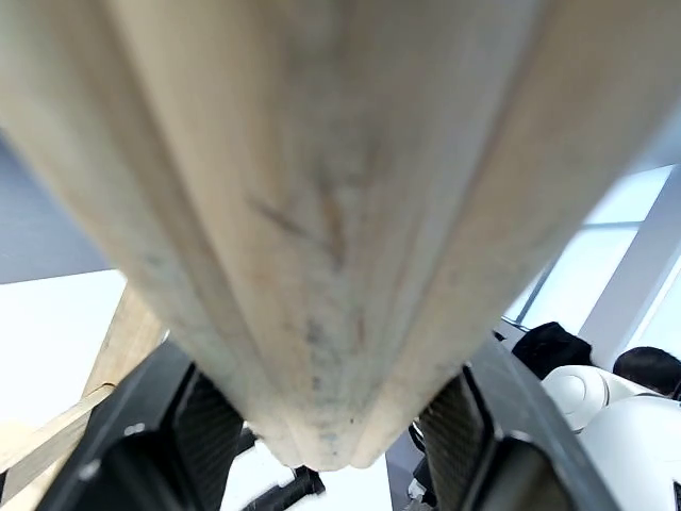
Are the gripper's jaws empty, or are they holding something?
Holding something
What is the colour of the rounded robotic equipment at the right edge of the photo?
White
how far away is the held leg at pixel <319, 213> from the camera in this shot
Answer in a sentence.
The held leg at pixel <319, 213> appears at a camera distance of 3.8 centimetres.
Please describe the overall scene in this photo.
A large piece of pale wood with a grooved surface fills the upper and central part of the view, held between two dark gripper jaws. Further wooden pieces are visible at the lower left near a bright white surface. At the right are white robotic equipment, dark-haired heads and bright windows in the background.
